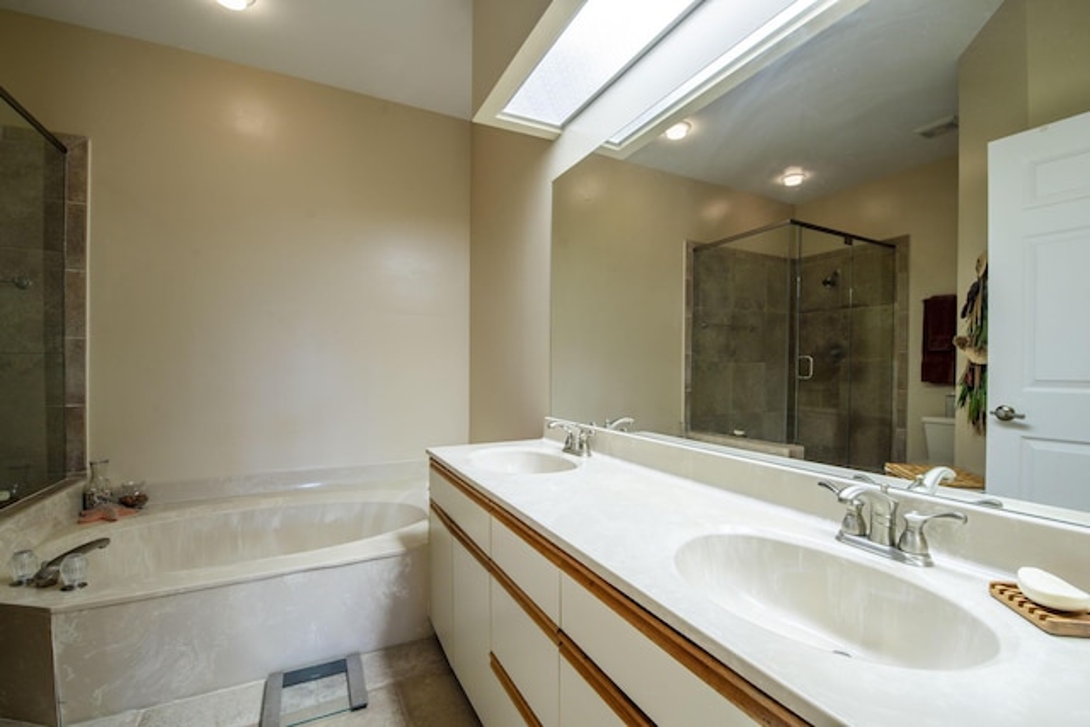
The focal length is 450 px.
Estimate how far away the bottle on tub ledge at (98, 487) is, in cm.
203.9
